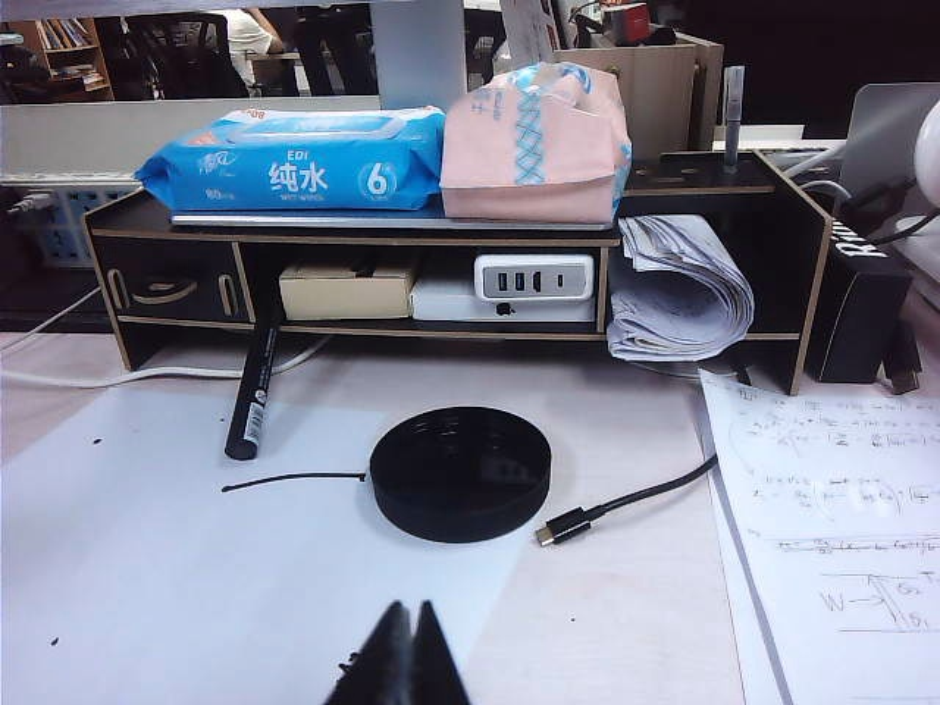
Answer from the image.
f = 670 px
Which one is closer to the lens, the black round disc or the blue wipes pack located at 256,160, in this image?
the black round disc
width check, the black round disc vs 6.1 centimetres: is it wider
yes
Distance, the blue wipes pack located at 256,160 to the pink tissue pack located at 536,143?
approx. 18.0 centimetres
